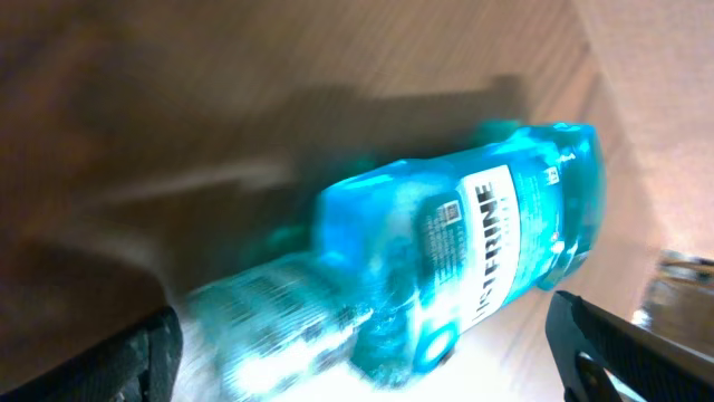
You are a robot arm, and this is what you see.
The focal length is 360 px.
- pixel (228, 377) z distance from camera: 0.08m
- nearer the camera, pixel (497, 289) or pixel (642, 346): pixel (642, 346)
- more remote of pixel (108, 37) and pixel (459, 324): pixel (459, 324)
